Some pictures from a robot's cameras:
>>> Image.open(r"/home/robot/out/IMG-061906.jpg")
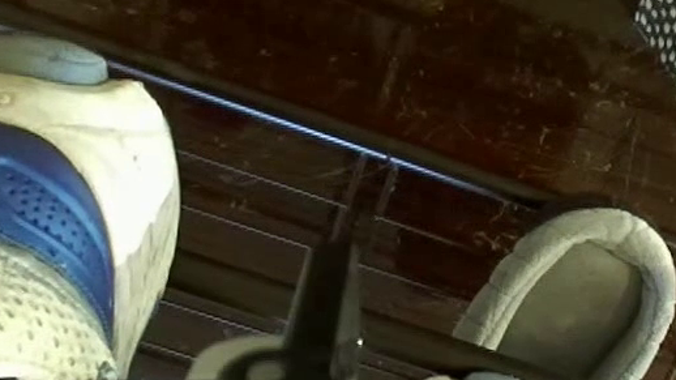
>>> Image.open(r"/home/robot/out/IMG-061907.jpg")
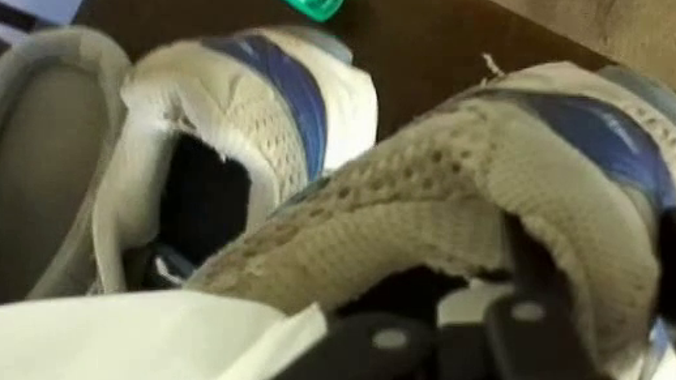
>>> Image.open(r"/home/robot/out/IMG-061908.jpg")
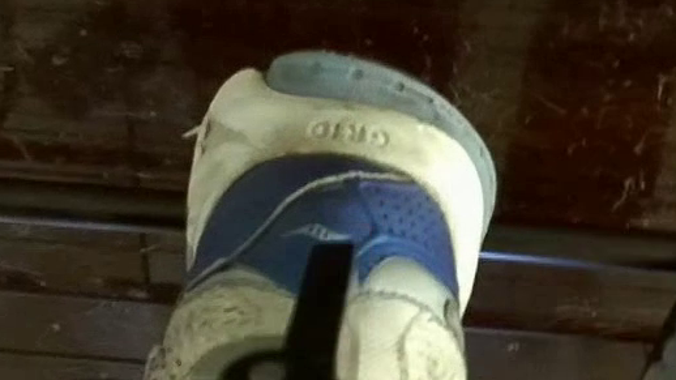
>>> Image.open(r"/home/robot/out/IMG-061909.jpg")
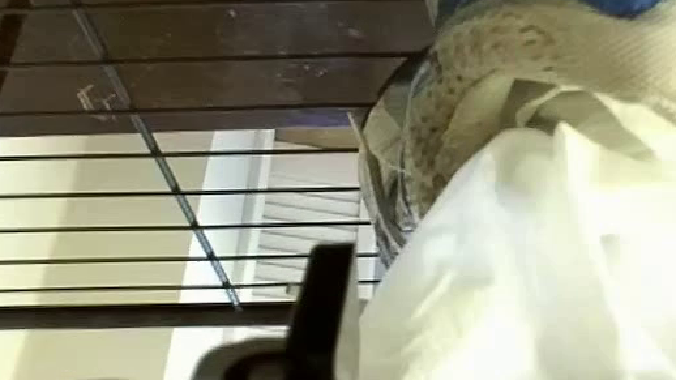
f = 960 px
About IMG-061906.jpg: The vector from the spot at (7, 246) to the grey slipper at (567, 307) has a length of 12 inches.
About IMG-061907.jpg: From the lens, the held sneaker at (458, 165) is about 6 inches away.
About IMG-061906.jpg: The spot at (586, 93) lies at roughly 24 inches from the camera.
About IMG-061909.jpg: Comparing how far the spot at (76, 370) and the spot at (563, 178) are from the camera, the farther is the spot at (76, 370).
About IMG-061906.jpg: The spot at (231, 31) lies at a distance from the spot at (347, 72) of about 3 inches.
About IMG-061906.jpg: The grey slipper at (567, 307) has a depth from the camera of 19 inches.
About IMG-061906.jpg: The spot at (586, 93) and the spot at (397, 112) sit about 5 inches from each other.
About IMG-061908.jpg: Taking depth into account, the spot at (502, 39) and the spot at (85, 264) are 10 inches apart.
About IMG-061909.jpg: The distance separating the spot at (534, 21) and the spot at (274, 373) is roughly 5 inches.
